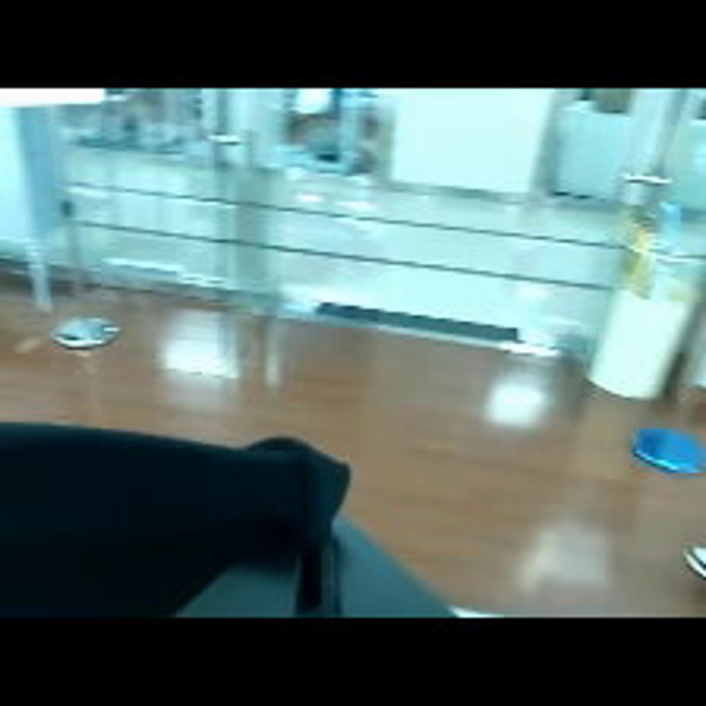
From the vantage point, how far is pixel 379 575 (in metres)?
0.155
